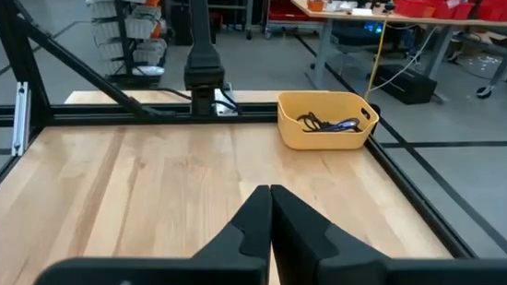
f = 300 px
The overall length of the yellow bin works out to 0.209 metres.
